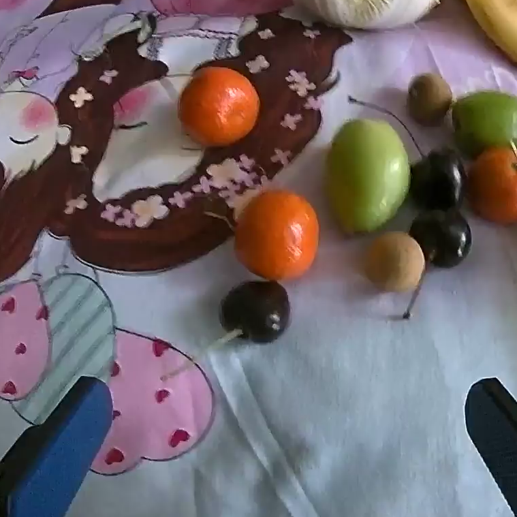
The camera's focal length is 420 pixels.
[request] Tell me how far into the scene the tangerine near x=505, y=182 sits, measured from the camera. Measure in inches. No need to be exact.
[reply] 7 in
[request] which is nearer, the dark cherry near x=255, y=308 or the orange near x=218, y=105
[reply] The dark cherry
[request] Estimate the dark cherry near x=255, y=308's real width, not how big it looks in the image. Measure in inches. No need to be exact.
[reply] 1 in
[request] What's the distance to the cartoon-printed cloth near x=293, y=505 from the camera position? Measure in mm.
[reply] 145 mm
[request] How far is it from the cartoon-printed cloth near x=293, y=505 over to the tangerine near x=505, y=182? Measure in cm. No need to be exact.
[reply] 17 cm
